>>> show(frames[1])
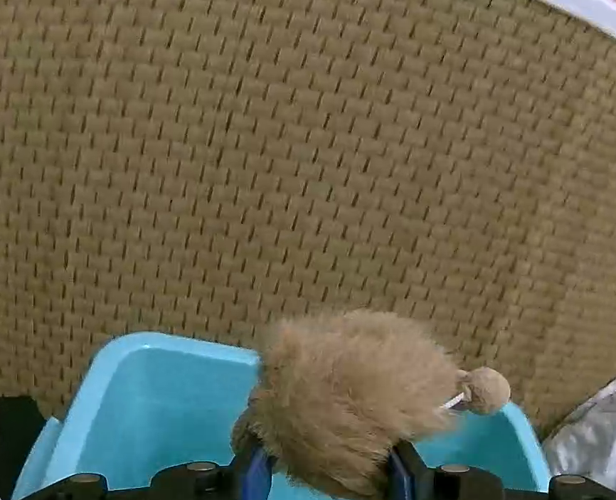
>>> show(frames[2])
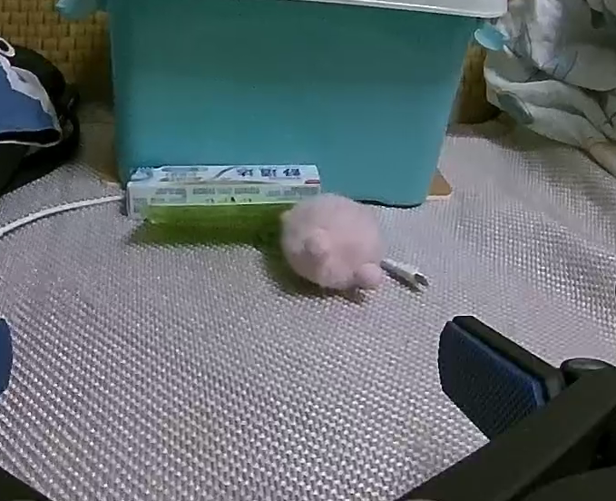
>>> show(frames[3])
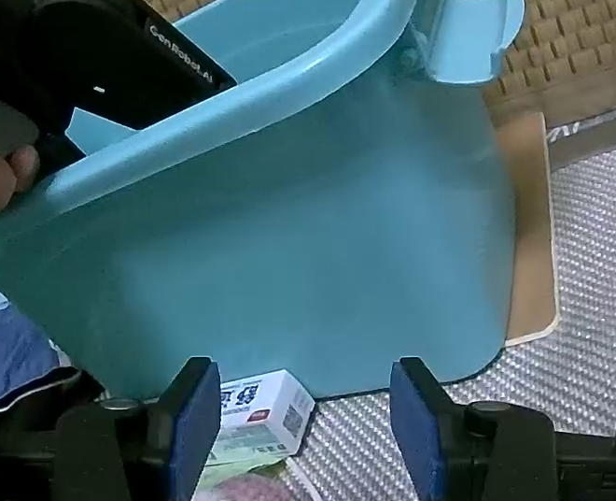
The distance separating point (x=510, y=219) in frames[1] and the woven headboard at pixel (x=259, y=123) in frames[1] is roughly 8 in.
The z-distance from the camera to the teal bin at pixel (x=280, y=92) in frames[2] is 16 in.
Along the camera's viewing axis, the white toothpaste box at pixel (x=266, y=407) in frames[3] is 11 in out.
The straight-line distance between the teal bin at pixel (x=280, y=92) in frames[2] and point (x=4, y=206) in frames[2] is 8 in.
